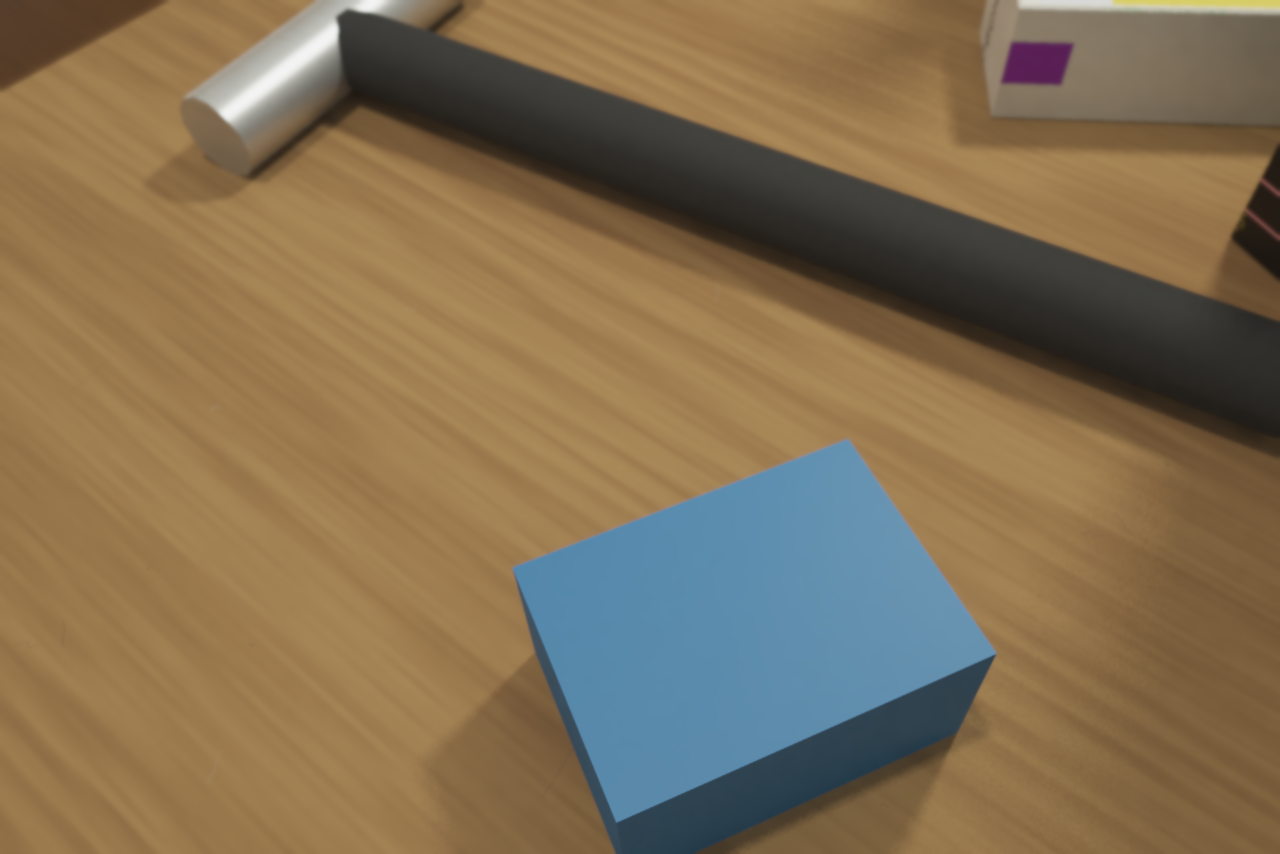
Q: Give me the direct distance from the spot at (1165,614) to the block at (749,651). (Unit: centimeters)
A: 10 cm
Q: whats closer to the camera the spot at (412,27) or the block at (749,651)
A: the block at (749,651)
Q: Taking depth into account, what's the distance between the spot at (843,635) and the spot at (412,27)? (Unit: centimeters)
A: 24 cm
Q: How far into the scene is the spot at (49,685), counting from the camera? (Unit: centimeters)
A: 23 cm
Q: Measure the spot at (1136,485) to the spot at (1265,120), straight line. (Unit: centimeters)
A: 15 cm
